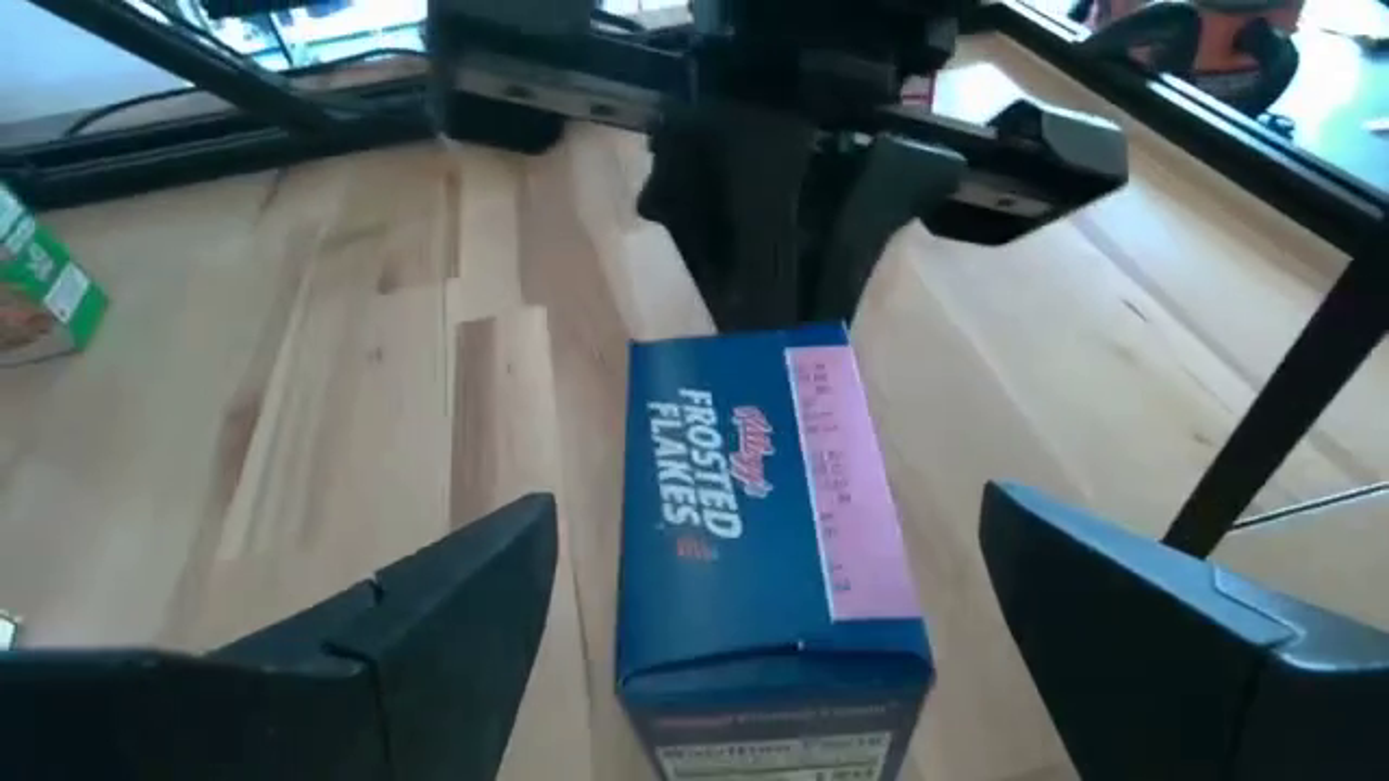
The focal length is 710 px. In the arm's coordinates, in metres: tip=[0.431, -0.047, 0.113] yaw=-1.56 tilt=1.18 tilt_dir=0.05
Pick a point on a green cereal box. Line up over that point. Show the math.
Green cereal box: at (51, 293)
Spot straight below the gripper: below the picture
Offset right in the picture ≈ -0.343 m
Offset up in the picture ≈ 0.217 m
Picture right, in the arm's axes = (cos(yaw), sin(yaw)) = (cos(-1.56), sin(-1.56)) = (0.011, -1.000)
Picture up, in the arm's axes = (-sin(yaw), cos(yaw)) = (1.000, 0.011)
Move = offset right × picture right + offset up × picture up = -0.343 × (0.011, -1.000) + 0.217 × (1.000, 0.011) = (0.213, 0.345) m
New position = tip + move = (0.431, -0.047) + (0.213, 0.345) = (0.644, 0.298) m
Distance to move = √(0.213² + 0.345²) = 0.405 m
Already lined up (within 0.02 m)? 0.405 ≥ 0.02, so no
